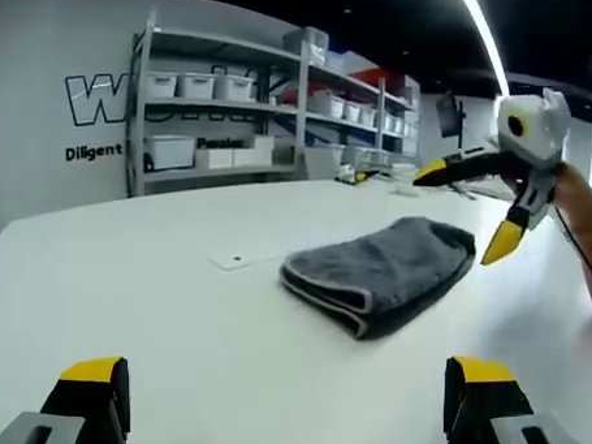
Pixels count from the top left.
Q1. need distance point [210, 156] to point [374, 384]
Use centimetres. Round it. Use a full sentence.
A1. The vector from point [210, 156] to point [374, 384] has a length of 219cm.

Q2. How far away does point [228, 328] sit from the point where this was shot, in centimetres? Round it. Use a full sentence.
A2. The depth of point [228, 328] is 24cm.

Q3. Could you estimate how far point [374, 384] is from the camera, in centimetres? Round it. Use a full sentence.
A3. In camera coordinates, point [374, 384] has a depth of 18cm.

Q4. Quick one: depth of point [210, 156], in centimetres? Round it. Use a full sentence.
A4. Relative to the camera, point [210, 156] sits at a depth of 213cm.

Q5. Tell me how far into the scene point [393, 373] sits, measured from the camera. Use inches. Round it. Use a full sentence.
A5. Looking through the camera, point [393, 373] is about 7in away.

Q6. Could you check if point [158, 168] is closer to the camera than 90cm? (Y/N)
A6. N

